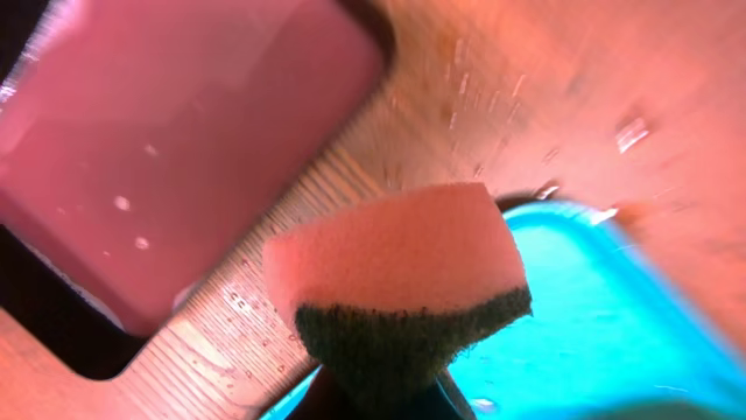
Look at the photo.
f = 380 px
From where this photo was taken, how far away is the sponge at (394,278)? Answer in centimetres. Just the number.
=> 6.8
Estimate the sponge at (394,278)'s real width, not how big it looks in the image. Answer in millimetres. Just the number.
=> 46
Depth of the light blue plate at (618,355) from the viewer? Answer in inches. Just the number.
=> 8.7
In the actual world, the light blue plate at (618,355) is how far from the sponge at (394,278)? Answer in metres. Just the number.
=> 0.220
